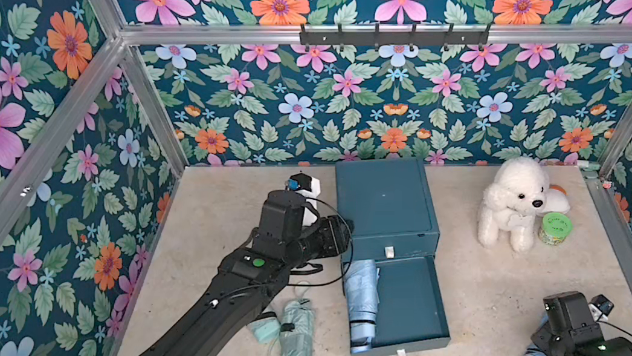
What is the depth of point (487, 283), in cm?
100.0
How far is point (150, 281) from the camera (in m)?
1.007
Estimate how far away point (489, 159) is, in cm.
124.7
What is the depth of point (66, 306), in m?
0.827
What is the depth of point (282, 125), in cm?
115.9
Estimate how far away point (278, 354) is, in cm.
88.3
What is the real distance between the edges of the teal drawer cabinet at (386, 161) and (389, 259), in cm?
21.0
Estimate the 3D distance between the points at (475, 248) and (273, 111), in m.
0.606
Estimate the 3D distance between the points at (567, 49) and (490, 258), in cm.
50.5
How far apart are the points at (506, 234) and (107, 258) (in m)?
0.899
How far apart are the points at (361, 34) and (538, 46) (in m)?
0.402
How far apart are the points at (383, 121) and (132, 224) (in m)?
0.662
